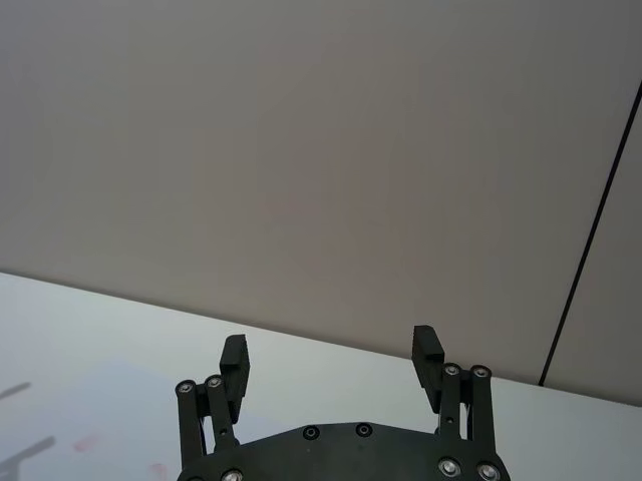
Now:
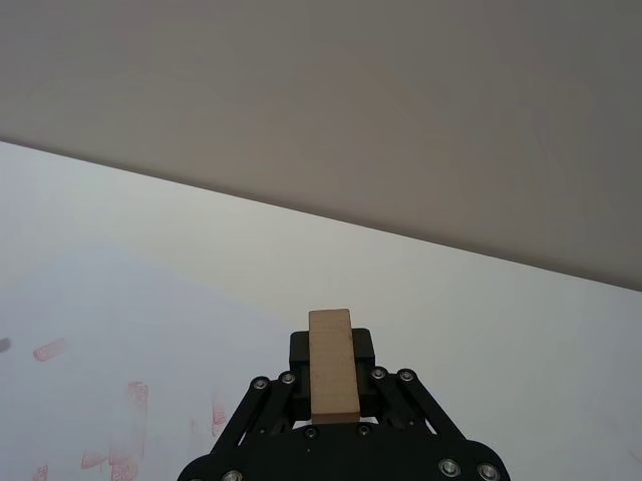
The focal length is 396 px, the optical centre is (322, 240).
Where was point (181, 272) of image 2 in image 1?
[184, 377]
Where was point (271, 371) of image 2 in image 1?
hidden
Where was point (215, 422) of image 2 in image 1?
out of view
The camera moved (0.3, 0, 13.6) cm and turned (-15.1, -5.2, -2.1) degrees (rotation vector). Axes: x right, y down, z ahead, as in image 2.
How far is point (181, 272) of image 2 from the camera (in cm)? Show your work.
Match in image 1: (184, 377)
Lens distortion: small
Corrected for the turn = (184, 377) rotated by (15.1, 5.2, 2.1) degrees = (226, 261)
Disparity in x = 226 − 181 = 45 px
Pixels from centre = 226 − 322 = -96 px
Depth = (focal length × move right − pixels from centre × move ahead) / disparity = (396 × 0.3 − (-96) × 13.6) / 45 = (118.8 − (-1305.6)) / 45 = 1424.4 / 45 = 31.7 cm
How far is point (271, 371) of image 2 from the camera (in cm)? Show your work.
Match in image 1: hidden, so can't triangulate
Estimated depth ≈ 26.6 cm
